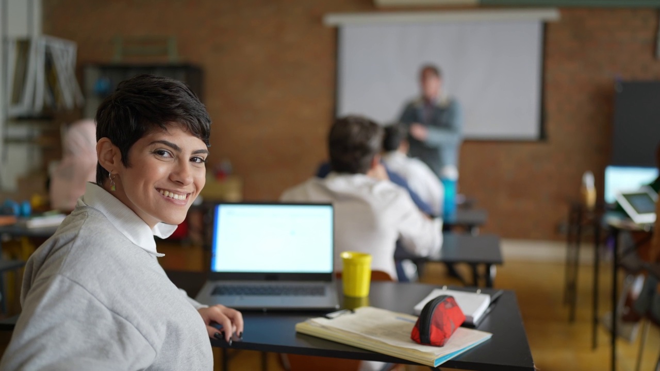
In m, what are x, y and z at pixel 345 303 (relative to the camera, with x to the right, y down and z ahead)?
(0.04, 0.32, 1.57)

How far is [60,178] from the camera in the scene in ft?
12.0

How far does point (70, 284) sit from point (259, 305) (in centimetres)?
74

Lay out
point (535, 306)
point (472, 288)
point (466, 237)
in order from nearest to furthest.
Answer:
point (472, 288) → point (466, 237) → point (535, 306)

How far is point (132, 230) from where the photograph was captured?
0.98 meters

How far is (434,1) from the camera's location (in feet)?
19.8

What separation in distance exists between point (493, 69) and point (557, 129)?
902 millimetres

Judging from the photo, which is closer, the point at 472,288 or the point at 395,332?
the point at 395,332

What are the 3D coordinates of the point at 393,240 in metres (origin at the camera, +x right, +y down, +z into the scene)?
(0.25, 0.21, 2.24)

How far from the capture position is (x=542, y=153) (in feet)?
19.7

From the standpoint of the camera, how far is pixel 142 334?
0.85m

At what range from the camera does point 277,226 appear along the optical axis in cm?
174

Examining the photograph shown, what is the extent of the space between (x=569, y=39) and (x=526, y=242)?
2.14m

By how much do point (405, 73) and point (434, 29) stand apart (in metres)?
0.55

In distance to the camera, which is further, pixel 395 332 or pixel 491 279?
pixel 491 279

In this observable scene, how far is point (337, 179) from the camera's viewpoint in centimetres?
229

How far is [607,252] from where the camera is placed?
566 centimetres

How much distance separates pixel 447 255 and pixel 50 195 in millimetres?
2683

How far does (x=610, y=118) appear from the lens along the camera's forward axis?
5871 mm

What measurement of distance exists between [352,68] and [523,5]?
188 cm

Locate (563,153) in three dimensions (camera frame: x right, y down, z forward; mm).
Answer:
(2416, -333, 5977)

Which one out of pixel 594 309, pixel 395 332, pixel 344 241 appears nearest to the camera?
pixel 395 332

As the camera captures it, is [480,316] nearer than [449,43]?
Yes
